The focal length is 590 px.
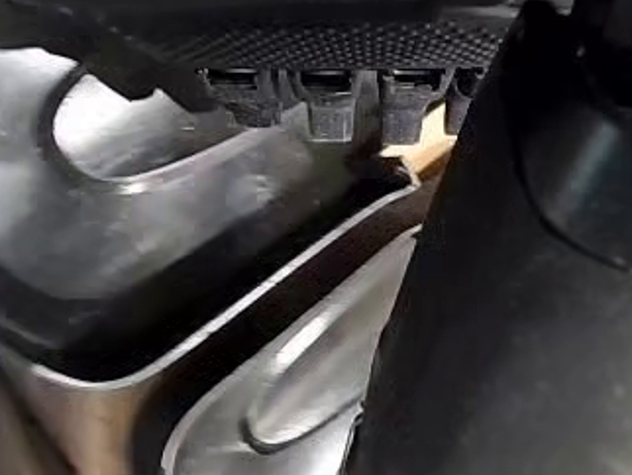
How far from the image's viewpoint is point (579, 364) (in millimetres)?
57

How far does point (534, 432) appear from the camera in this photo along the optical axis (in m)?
0.062

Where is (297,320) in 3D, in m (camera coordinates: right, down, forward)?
(-0.007, 0.035, 0.260)

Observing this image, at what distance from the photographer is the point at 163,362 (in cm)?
23.6

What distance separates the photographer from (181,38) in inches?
3.08

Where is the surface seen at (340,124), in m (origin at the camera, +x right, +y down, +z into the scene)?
(0.006, -0.025, 0.132)

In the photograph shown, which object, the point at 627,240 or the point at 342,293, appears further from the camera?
the point at 342,293

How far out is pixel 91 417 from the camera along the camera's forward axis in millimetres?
259

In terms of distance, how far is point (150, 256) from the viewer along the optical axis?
25.2 centimetres

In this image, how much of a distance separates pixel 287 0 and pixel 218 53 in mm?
26

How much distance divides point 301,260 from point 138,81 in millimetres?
148

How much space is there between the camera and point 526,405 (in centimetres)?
6.1

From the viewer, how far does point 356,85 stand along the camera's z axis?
11.1 centimetres

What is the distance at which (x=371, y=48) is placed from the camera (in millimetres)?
78

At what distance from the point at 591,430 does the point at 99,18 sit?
68 millimetres

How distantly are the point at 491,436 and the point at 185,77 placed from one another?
0.087m

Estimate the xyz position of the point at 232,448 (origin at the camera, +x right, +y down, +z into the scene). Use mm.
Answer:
(-33, 86, 258)
